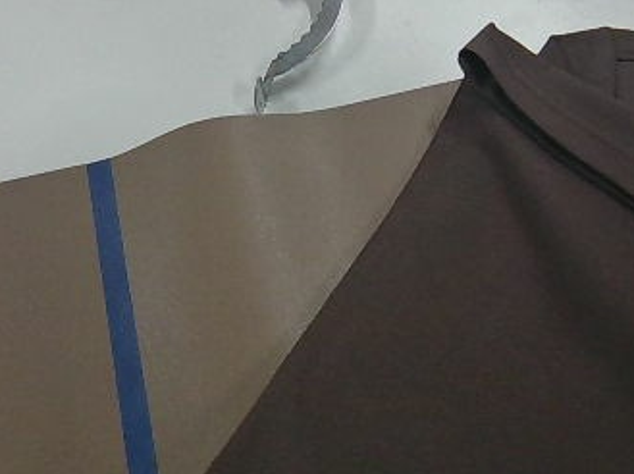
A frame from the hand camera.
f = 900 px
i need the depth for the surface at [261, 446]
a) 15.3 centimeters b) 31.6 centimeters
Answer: b
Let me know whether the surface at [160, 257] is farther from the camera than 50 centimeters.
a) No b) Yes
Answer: a
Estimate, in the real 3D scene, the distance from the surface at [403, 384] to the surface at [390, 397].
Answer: 0.7 centimeters.
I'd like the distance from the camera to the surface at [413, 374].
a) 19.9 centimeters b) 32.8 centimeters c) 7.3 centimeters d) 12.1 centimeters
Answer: b
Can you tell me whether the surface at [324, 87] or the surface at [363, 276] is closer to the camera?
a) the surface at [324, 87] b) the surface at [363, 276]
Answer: b
